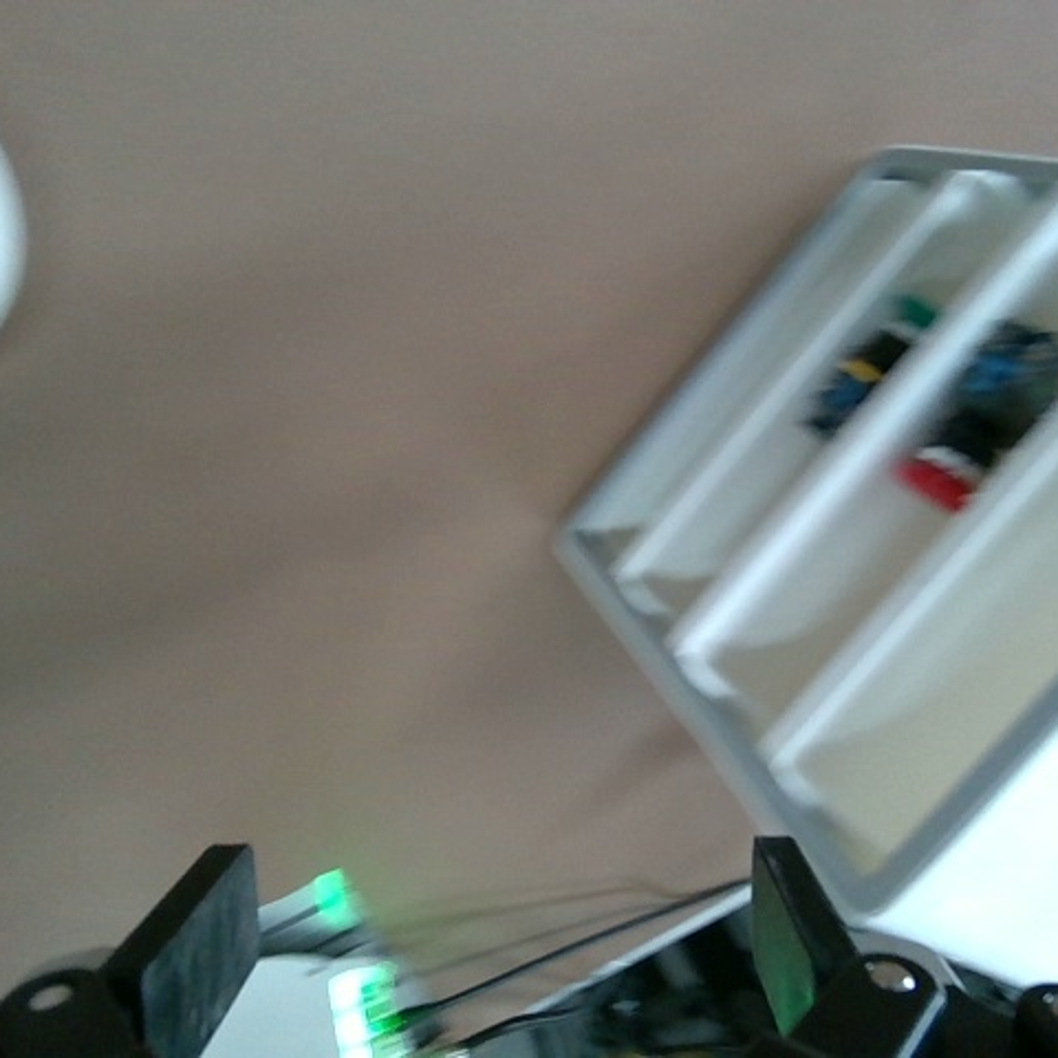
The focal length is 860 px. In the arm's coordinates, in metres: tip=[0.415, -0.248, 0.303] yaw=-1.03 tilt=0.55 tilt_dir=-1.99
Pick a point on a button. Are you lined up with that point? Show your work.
Button: pixel (946, 461)
Spot straight below the gripper: (325, 365)
Gap right in the image ≈ 0.233 m
Gap up in the image ≈ -0.018 m
Image right, in the arm's axes = (cos(yaw), sin(yaw)) = (cos(-1.03), sin(-1.03)) = (0.515, -0.857)
Image up, in the arm's axes = (-sin(yaw), cos(yaw)) = (0.857, 0.515)
Move = gap right × image right + gap up × image up = 0.233 × (0.515, -0.857) + (-0.018) × (0.857, 0.515) = (0.105, -0.209) m
Goal = tip + move = (0.415, -0.248) + (0.105, -0.209) = (0.520, -0.457) m
Length of the move = √(0.105² + (-0.209)²) = 0.234 m
Lined up (within 0.02 m)? 0.234 ≥ 0.02, so no
